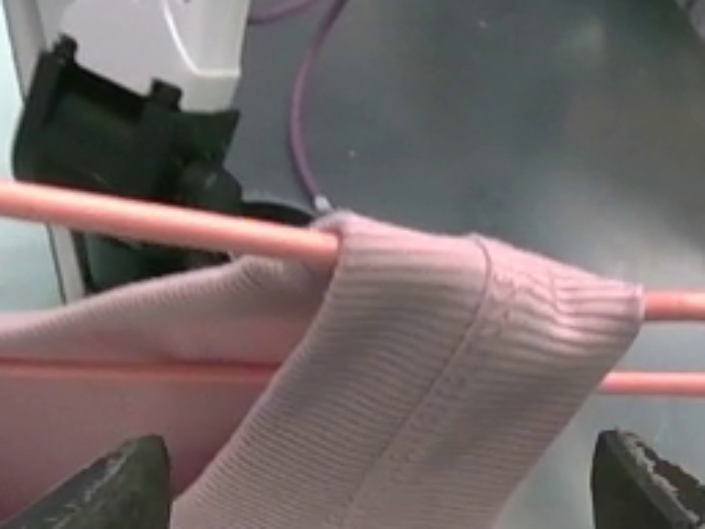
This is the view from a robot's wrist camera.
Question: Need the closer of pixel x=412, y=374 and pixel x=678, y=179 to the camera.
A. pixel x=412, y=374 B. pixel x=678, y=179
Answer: A

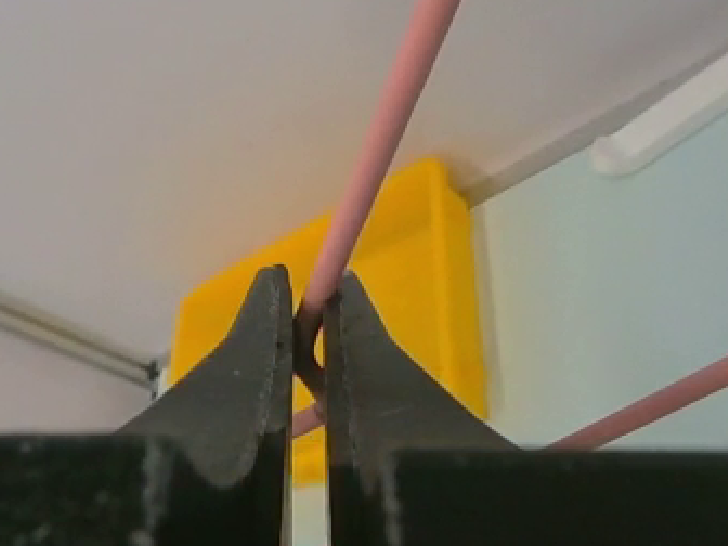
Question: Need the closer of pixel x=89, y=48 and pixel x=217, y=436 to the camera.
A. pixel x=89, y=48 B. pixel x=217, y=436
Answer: B

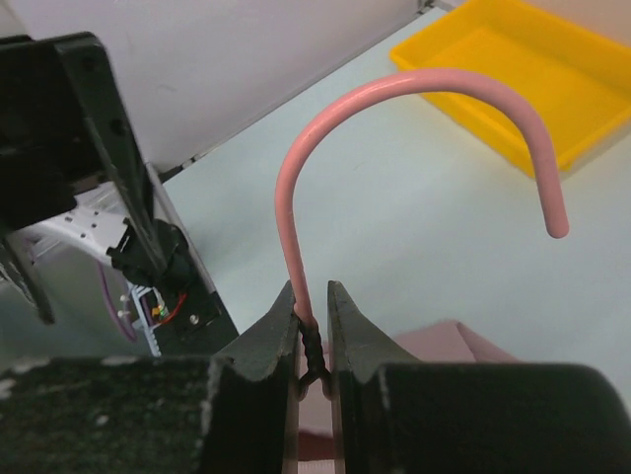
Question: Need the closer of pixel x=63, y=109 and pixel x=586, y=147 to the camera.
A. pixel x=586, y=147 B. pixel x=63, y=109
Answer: B

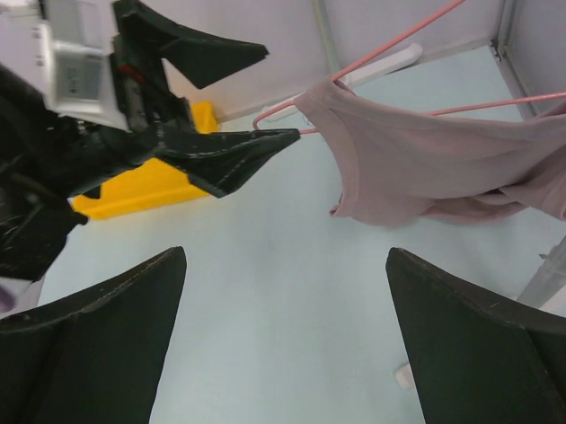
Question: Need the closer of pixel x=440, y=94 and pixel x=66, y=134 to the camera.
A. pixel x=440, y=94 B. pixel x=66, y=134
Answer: B

